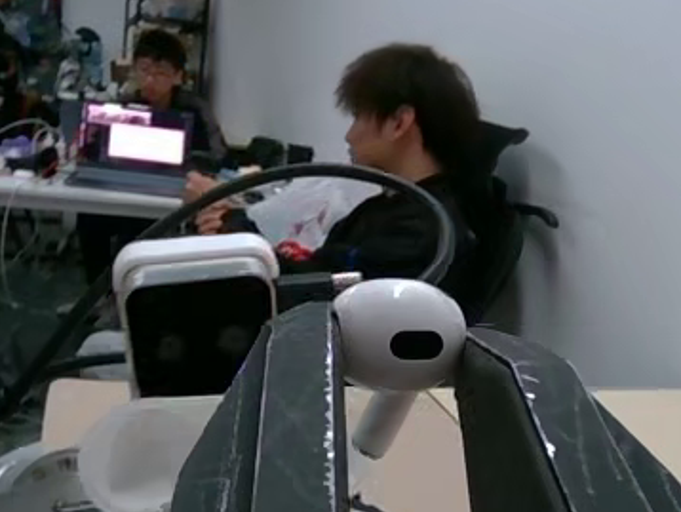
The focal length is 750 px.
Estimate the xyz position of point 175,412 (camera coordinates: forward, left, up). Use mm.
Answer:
(182, 40, -38)

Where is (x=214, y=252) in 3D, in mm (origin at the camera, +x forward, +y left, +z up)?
(214, 36, 1)

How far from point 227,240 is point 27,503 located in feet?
0.464

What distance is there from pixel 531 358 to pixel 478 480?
0.053 ft

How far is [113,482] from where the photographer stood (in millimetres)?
171

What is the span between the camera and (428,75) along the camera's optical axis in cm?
140.5

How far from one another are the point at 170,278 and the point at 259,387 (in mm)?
136

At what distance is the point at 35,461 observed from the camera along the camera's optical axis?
288 mm

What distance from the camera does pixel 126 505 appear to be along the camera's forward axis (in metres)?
0.171

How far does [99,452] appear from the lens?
6.72 inches

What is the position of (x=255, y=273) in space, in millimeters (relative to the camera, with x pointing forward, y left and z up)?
(211, 23, -5)

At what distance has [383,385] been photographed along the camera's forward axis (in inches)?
4.04

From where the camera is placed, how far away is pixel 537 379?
7.7cm

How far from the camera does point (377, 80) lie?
4.687ft

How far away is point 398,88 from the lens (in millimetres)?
1408
